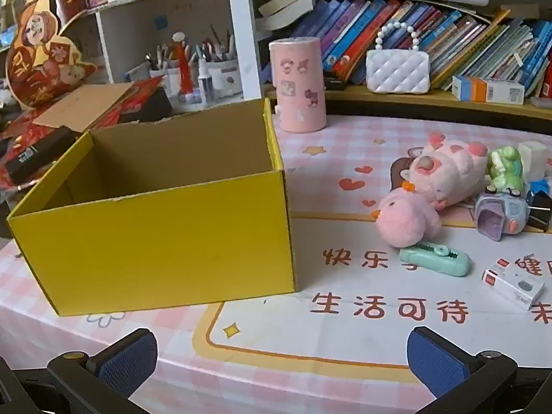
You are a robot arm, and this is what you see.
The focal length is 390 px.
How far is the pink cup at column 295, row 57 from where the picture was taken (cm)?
Approximately 59.0 cm.

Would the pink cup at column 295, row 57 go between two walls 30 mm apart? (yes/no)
No.

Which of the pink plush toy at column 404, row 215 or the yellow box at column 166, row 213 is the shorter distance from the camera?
The yellow box.

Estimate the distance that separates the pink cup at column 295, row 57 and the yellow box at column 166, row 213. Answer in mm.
Approximately 427 mm.

